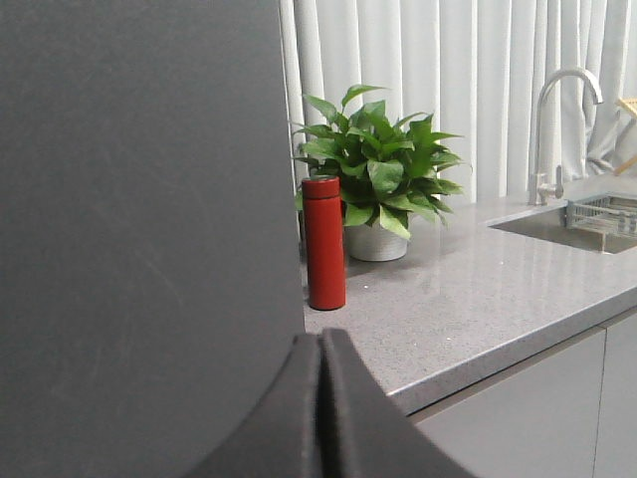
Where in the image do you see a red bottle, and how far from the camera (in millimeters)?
(323, 244), 793 millimeters

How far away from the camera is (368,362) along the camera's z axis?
25.76 inches

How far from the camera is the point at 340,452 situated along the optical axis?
69 mm

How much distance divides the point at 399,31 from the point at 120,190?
1.102 m

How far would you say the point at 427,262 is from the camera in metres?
1.019

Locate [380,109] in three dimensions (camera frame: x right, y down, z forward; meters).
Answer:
(0.125, -0.255, 1.040)

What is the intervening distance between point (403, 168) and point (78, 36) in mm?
756

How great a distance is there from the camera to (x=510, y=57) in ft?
4.628

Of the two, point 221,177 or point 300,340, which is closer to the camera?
point 300,340

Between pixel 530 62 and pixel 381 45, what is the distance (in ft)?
1.695

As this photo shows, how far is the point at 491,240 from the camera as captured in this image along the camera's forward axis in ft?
3.694

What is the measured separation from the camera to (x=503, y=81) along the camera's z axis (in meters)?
1.386

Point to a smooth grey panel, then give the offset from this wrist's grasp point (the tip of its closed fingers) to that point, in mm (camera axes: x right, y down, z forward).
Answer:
(139,219), offset (-101, -37, 151)

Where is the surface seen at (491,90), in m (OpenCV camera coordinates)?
(0.480, -0.394, 1.394)

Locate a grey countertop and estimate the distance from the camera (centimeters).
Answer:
(479,299), 82.8 centimeters

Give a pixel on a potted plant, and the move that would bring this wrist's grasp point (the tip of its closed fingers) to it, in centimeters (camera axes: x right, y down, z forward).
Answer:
[373, 189], offset (9.5, -10.4, 78.2)

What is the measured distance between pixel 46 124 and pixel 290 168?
14.9 centimetres

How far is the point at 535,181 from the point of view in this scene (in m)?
1.444

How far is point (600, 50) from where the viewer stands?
1.627 meters

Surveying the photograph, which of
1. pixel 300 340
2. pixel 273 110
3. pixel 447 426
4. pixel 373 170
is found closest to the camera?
pixel 300 340

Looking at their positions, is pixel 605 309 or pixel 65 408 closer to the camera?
pixel 65 408

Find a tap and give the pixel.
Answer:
(538, 139)
